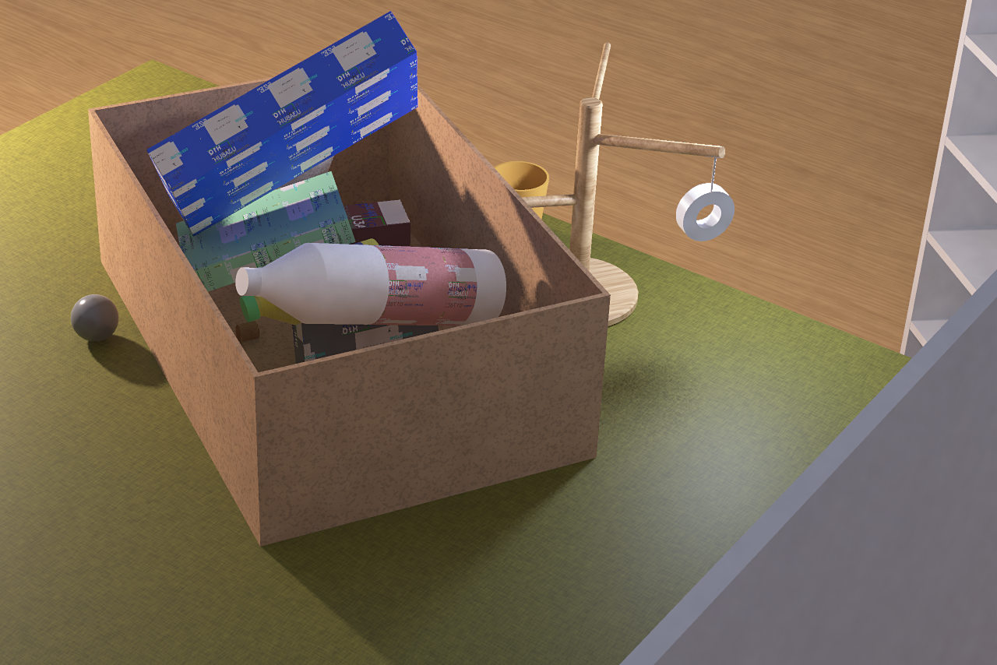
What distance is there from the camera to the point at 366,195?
2.654 metres

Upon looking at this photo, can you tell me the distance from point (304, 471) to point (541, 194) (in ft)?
2.036

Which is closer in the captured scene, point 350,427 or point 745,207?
point 350,427

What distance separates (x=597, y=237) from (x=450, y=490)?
0.580 metres

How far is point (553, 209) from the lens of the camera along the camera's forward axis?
13.019 feet

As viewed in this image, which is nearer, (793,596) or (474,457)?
(793,596)

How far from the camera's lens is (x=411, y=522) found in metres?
2.138

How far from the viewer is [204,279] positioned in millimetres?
2247

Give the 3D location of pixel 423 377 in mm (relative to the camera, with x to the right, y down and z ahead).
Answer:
(-78, 47, 2067)

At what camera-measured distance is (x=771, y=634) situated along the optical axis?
65.61 inches

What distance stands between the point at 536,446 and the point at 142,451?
44.0cm

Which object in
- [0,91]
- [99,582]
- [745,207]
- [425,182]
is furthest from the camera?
[0,91]

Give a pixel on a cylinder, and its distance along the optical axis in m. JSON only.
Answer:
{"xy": [247, 331], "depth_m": 2.387}

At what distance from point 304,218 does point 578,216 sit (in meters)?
0.357

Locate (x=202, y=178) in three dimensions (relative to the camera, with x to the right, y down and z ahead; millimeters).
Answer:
(-318, -165, 2139)

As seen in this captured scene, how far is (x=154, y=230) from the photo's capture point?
2.228 metres

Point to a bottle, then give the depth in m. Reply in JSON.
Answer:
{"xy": [381, 284], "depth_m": 2.160}

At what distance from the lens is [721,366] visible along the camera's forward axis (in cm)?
240.2

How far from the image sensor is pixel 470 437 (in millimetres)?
2142
